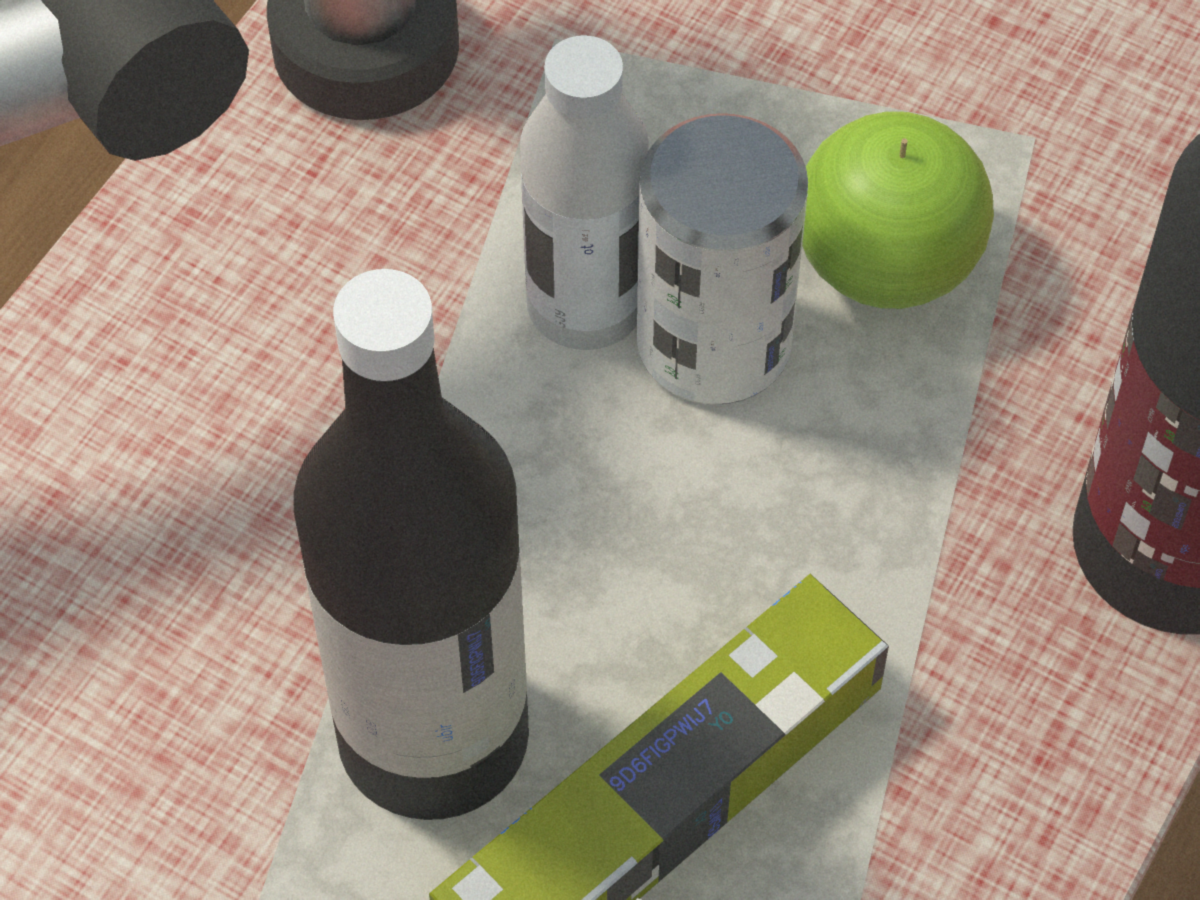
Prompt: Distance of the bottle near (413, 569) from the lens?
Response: Around 949 mm.

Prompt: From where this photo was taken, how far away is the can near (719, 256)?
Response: About 1113 mm.

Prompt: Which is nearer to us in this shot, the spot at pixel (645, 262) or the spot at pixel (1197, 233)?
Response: The spot at pixel (1197, 233) is closer to the camera.

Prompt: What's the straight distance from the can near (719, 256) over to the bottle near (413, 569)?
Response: Approximately 227 mm.

